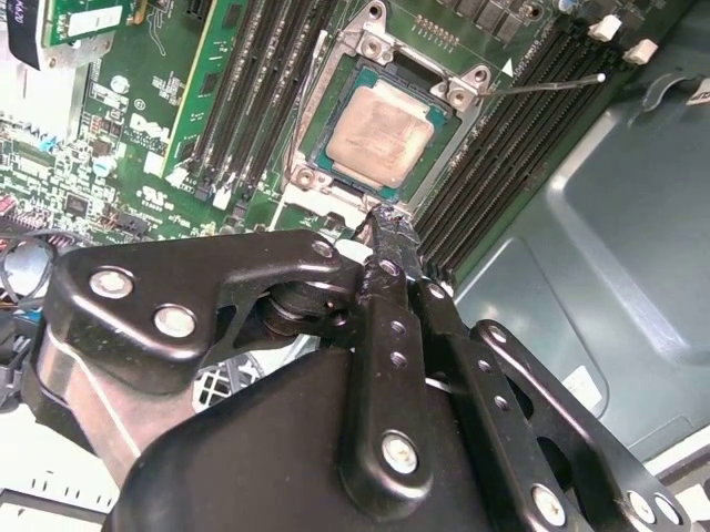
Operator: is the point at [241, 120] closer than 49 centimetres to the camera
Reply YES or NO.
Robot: YES
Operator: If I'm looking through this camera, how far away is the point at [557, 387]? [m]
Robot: Roughly 0.107 metres from the viewpoint.
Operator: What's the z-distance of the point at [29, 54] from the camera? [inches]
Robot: Its depth is about 5.4 inches.
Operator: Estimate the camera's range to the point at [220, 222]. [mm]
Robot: That's 251 millimetres.
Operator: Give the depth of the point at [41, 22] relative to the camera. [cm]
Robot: Maybe 13.1 centimetres.
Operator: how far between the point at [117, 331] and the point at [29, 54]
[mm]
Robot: 126 millimetres
